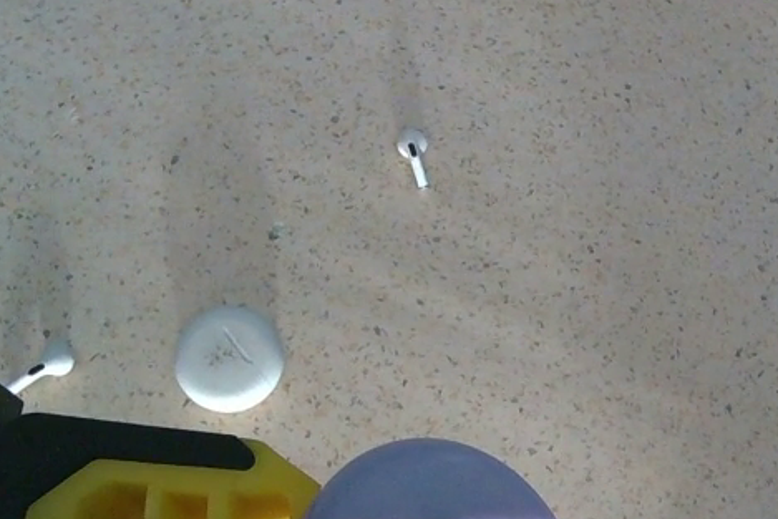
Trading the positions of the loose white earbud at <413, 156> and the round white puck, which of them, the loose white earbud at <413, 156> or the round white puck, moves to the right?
the round white puck

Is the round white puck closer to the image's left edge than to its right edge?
yes

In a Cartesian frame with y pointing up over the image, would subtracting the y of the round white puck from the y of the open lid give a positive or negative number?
negative

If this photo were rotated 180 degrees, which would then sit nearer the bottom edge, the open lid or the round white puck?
the round white puck

